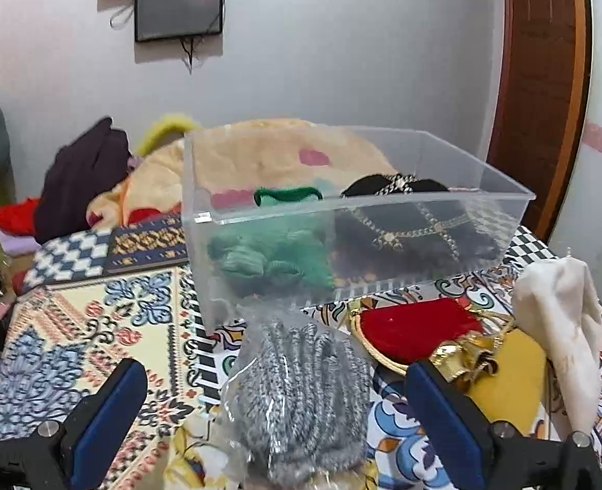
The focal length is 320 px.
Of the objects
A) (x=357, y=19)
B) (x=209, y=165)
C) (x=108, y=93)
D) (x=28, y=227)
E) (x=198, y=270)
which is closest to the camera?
(x=198, y=270)

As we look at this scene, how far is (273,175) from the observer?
11.88 inches

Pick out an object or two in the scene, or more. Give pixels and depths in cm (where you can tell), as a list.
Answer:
- patterned bedspread (79, 331): 16.3 cm
- clear plastic box (214, 254)
- white cloth (560, 321)
- red pouch (415, 324): 17.9 cm

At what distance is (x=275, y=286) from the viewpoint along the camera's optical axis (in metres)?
0.174

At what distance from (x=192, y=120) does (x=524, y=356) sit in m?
1.594

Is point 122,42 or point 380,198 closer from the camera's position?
point 380,198

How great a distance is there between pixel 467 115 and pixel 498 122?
0.270 metres

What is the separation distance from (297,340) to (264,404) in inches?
1.34

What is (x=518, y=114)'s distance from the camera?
1699 mm

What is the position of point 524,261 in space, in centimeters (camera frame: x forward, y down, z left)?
(26.3, 1.1, -22.7)

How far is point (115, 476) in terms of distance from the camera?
0.095 metres

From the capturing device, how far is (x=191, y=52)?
48.75 inches

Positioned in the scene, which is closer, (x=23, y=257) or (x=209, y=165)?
(x=209, y=165)

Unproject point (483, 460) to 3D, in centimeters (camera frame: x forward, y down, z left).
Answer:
(5.3, 4.9, -4.5)

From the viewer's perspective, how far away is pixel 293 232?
153mm

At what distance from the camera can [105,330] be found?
0.167 metres

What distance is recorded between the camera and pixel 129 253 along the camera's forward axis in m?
0.236

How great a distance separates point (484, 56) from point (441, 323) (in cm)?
244.6
